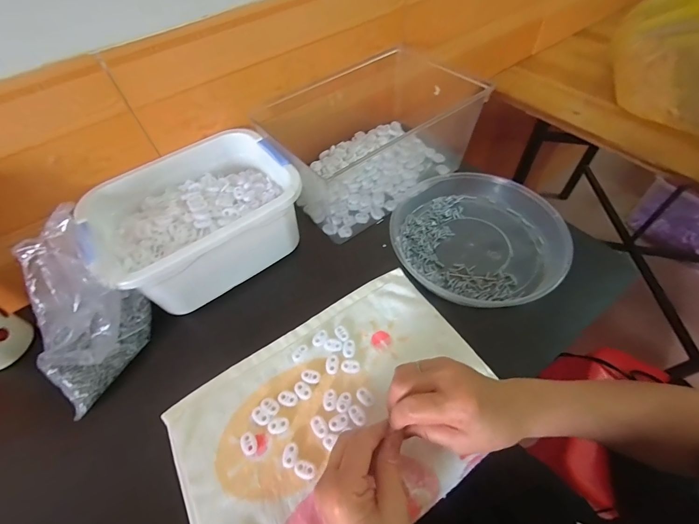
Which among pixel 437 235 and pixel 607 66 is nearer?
pixel 437 235

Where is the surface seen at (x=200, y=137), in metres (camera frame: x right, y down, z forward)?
(-0.215, -0.181, 0.478)

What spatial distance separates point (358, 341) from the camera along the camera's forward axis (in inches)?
15.89

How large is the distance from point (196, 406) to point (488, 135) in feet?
4.182

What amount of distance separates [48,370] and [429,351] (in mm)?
439

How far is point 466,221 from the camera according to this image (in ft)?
1.685

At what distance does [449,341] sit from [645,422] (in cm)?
18.2

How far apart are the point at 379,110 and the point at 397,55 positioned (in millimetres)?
129

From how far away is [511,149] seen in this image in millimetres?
1208

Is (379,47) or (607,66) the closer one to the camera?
(379,47)

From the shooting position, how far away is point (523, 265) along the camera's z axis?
458mm

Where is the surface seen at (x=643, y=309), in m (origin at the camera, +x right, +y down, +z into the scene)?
(1.030, 0.167, 1.156)

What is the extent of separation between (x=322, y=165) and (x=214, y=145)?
0.176m

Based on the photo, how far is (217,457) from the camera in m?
0.343

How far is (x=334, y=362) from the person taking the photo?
38.8cm

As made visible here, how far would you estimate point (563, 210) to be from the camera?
1.646m

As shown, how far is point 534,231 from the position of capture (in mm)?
492

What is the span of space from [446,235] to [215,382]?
37.1 centimetres

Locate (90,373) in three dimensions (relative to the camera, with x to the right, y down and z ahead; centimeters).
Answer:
(-30.0, 12.9, 38.3)

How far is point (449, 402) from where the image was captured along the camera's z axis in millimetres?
257

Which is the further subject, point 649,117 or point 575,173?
point 575,173

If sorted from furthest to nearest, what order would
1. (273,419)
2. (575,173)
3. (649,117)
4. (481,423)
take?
(575,173)
(649,117)
(273,419)
(481,423)

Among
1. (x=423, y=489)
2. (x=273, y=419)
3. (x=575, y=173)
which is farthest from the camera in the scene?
(x=575, y=173)
